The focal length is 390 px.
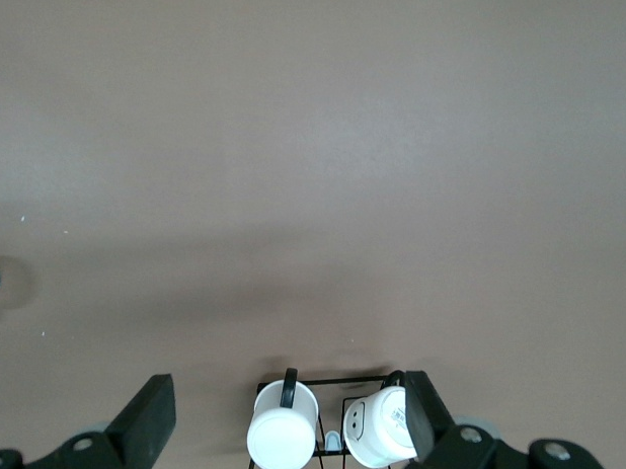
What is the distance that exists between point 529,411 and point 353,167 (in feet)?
1.639

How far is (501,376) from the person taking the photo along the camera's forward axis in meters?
0.634

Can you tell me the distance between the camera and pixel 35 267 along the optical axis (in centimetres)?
61.3

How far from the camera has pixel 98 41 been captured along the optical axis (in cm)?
56.8

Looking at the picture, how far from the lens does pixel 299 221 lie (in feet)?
1.978

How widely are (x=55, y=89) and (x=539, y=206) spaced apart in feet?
2.459

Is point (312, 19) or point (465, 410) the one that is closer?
point (312, 19)

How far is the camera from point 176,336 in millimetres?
628

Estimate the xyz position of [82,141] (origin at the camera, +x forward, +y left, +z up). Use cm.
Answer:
(58.8, 34.6, 14.0)

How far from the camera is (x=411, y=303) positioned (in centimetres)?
61.9

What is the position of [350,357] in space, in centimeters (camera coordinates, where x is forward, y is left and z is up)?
(63.1, -6.1, -19.8)

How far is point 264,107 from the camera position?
22.86 inches

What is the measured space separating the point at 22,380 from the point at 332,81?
2.252 ft

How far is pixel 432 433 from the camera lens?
11.3 cm

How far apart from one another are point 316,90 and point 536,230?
15.74 inches

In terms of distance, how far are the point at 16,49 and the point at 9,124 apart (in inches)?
4.24

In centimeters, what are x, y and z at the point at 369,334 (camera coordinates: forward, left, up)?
(62.6, -9.0, -16.1)

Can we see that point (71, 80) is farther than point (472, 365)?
No

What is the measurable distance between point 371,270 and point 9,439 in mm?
659

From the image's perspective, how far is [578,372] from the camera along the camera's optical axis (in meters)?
0.632

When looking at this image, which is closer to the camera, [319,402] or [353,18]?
[353,18]
